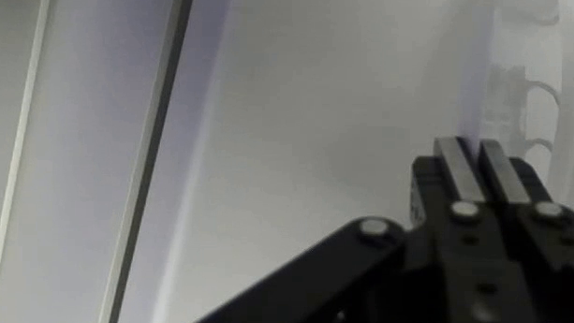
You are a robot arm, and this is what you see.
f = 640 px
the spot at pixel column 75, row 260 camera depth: 38.4 cm
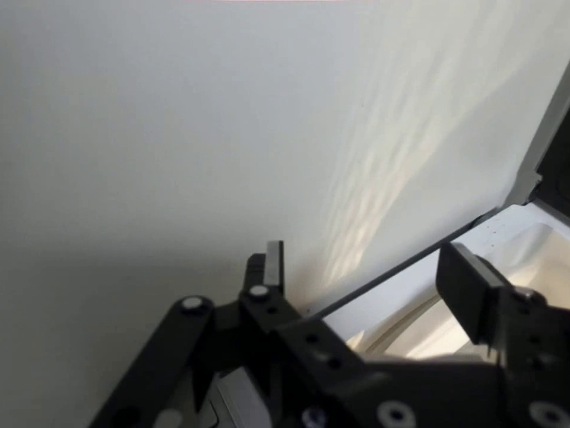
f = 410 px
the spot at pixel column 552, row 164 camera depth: 36.9 cm
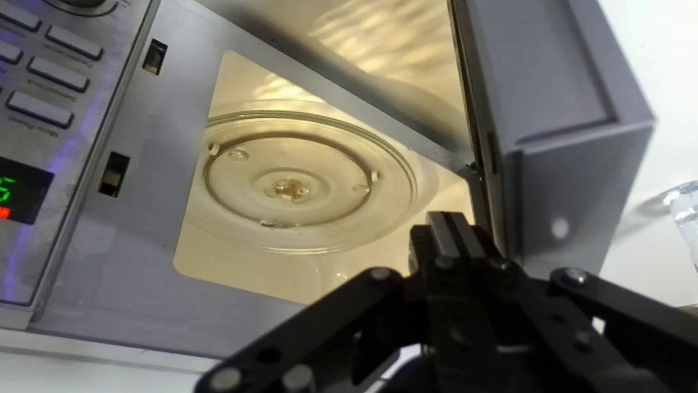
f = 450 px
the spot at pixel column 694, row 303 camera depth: 96.3 cm
